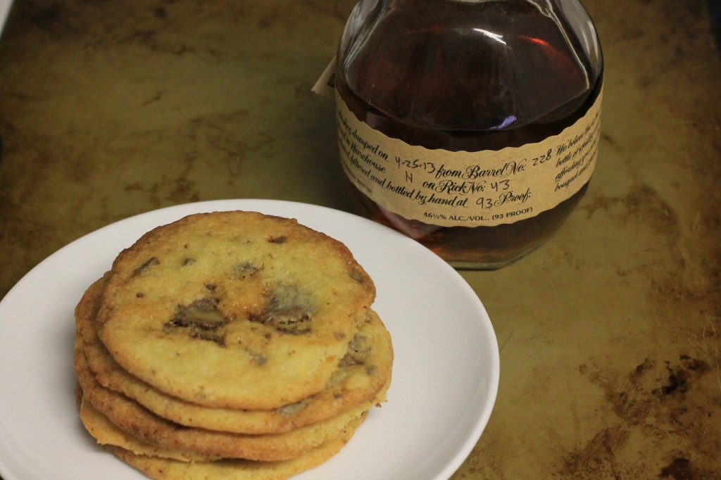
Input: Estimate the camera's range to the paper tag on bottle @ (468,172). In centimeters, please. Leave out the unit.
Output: 48.8
